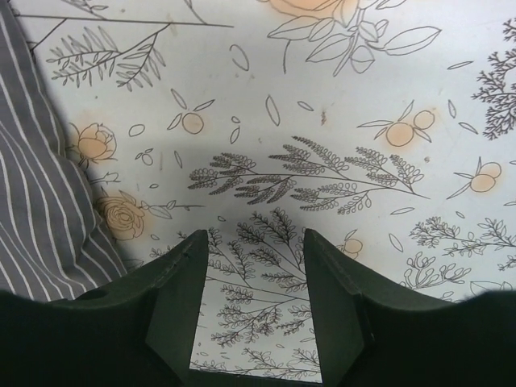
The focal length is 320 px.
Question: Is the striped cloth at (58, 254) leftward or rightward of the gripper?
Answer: left

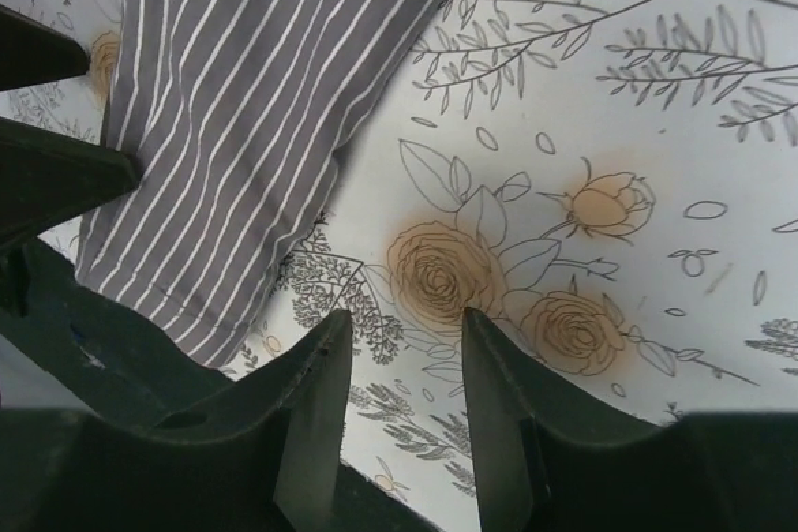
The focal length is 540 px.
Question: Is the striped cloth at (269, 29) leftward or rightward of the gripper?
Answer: left

